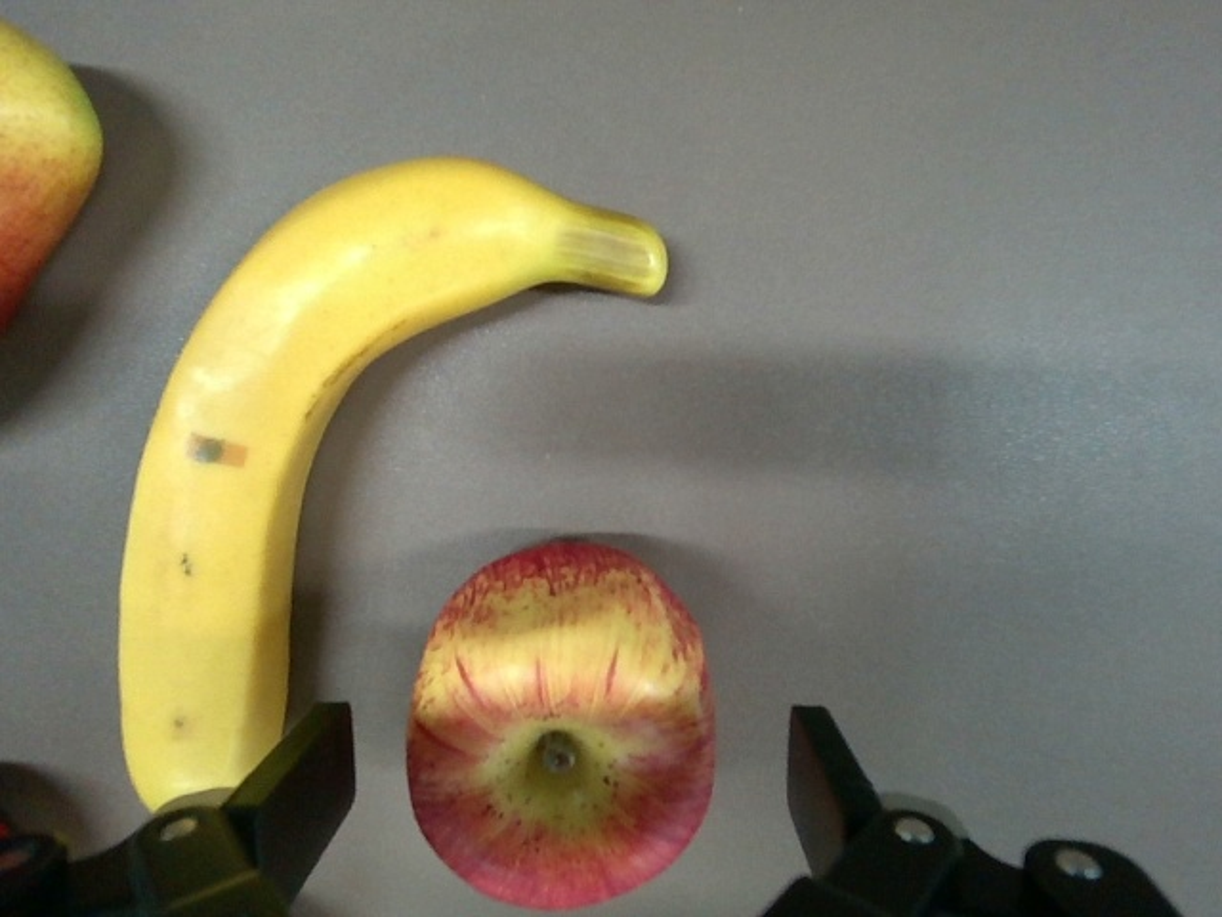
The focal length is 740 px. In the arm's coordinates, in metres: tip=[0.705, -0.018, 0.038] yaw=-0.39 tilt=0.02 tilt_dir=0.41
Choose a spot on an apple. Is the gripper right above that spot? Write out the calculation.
Apple: pixel (560, 755)
Going straight down, the gripper lands at: (570, 746)
Gap right in the image ≈ -0.001 m
Gap up in the image ≈ 0.005 m
Image right, in the arm's axes = (cos(yaw), sin(yaw)) = (cos(-0.39), sin(-0.39)) = (0.925, -0.380)
Image up, in the arm's axes = (-sin(yaw), cos(yaw)) = (0.380, 0.925)
Move = gap right * image right + gap up * image up = -0.001 * (0.925, -0.380) + 0.005 * (0.380, 0.925) = (0.001, 0.005) m
Target = tip + move = (0.705, -0.018) + (0.001, 0.005) = (0.706, -0.013) m
Length of the move = sqrt(0.001^2 + 0.005^2) = 0.005 m
Lined up (within 0.02 m)? 0.005 < 0.02, so yes
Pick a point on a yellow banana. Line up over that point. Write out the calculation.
Yellow banana: pixel (287, 442)
Going straight down, the gripper lands at: (570, 746)
Gap right in the image ≈ -0.063 m
Gap up in the image ≈ 0.068 m
Image right, in the arm's axes = (cos(yaw), sin(yaw)) = (cos(-0.39), sin(-0.39)) = (0.925, -0.380)
Image up, in the arm's axes = (-sin(yaw), cos(yaw)) = (0.380, 0.925)
Move = gap right * image right + gap up * image up = -0.063 * (0.925, -0.380) + 0.068 * (0.380, 0.925) = (-0.032, 0.087) m
Target = tip + move = (0.705, -0.018) + (-0.032, 0.087) = (0.673, 0.069) m
Length of the move = sqrt((-0.032)^2 + 0.087^2) = 0.093 m
Already lined up (within 0.02 m)? 0.093 >= 0.02, so no
